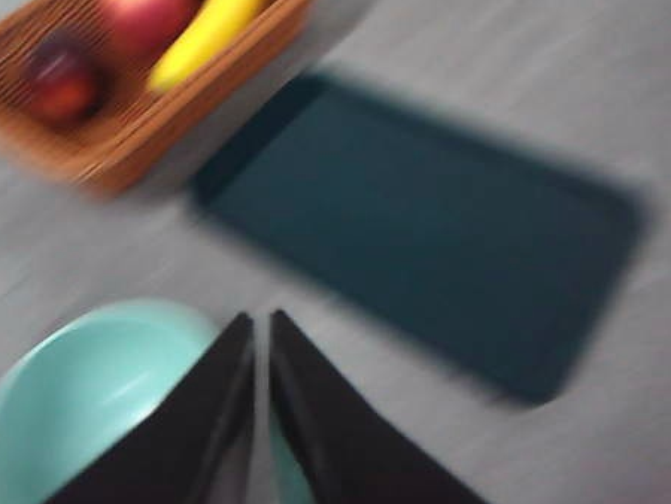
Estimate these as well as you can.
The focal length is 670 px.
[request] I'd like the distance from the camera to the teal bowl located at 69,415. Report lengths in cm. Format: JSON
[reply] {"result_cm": 36.4}
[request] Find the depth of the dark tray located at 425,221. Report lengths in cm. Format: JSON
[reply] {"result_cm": 42.5}
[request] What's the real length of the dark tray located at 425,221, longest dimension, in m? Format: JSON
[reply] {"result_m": 0.263}
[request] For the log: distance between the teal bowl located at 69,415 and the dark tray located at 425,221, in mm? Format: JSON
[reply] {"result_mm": 238}
